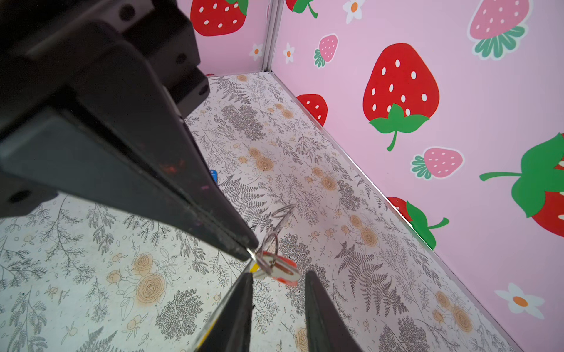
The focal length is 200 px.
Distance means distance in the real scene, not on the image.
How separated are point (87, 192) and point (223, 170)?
0.409 metres

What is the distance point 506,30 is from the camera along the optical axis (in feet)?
1.017

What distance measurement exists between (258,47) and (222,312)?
0.835 metres

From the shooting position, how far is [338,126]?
622 millimetres

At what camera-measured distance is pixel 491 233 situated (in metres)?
0.393

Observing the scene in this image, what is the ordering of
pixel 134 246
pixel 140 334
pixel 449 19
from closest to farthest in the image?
pixel 140 334
pixel 134 246
pixel 449 19

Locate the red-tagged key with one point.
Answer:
(283,270)

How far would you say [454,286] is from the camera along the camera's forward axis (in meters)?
0.429

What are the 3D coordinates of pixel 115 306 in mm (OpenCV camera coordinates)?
(-235, 182, 283)

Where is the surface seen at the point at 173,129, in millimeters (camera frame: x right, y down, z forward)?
(-35, -13, 66)

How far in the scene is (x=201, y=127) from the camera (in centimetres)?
52.2

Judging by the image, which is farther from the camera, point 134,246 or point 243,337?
point 134,246

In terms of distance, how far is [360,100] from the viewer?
53.8 centimetres

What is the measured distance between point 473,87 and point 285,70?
1.805 ft

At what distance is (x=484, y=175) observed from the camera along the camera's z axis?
377 millimetres

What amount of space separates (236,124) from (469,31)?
1.670 feet

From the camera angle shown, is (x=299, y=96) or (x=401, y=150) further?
(x=299, y=96)

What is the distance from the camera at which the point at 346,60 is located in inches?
21.22
